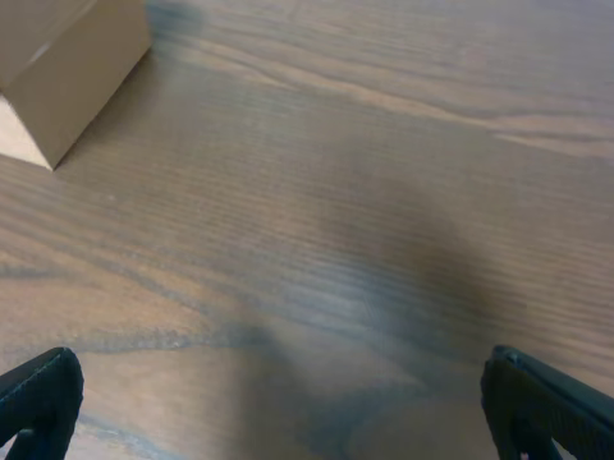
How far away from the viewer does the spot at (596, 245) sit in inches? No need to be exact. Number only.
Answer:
10
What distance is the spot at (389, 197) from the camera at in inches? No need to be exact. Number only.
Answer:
10
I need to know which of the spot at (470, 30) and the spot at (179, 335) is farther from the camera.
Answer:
spot at (470, 30)
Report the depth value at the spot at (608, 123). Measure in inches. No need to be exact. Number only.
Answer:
12
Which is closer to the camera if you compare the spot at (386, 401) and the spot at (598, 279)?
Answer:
spot at (386, 401)
